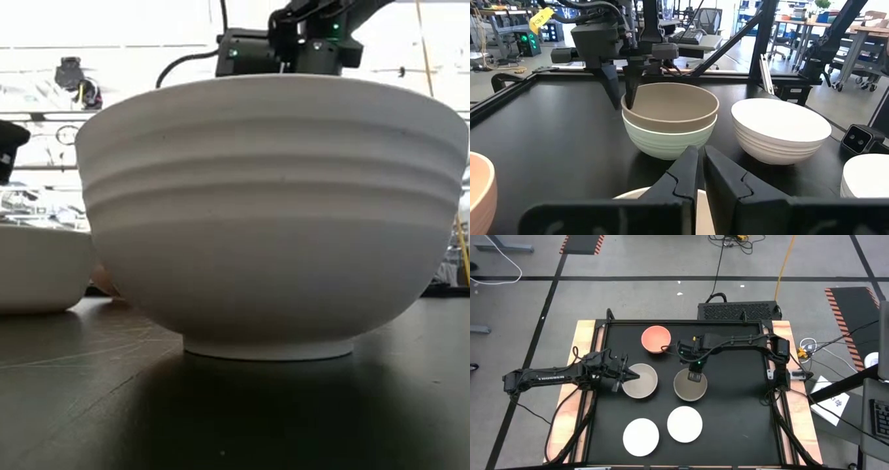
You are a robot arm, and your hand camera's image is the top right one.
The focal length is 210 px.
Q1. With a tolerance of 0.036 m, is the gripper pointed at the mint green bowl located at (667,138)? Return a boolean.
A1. false

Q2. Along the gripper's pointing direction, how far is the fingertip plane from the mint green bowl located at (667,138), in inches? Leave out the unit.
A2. 6.5

